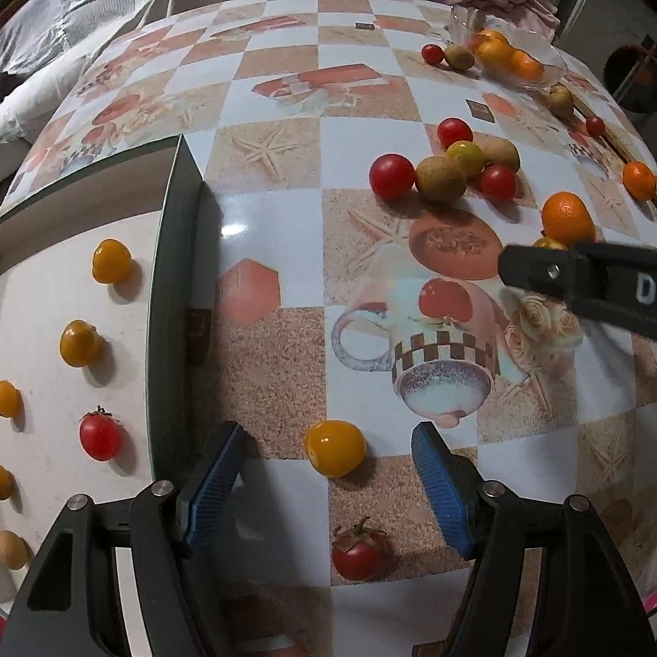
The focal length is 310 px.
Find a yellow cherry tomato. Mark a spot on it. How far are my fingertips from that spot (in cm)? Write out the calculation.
Where the fingertips would meet: at (326, 426), depth ~ 13.1 cm
Yellow cherry tomato: at (333, 443), depth ~ 10.6 cm
Ahead = object depth - fingertip depth = 10.6 - 13.1 = -2.5 cm
Right of the fingertips ~ 0.3 cm
Down from the fingertips ~ 0.0 cm
Distance = sqrt(ahead**2 + right**2 + down**2) = sqrt((-2.5)**2 + 0.3**2 + 0.0**2) = 2.5 cm
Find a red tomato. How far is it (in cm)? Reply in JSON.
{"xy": [392, 174], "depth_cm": 12.8}
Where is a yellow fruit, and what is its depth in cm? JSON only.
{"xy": [81, 343], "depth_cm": 10.7}
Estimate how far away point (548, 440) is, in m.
0.121
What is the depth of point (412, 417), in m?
0.125
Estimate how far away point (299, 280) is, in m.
0.136
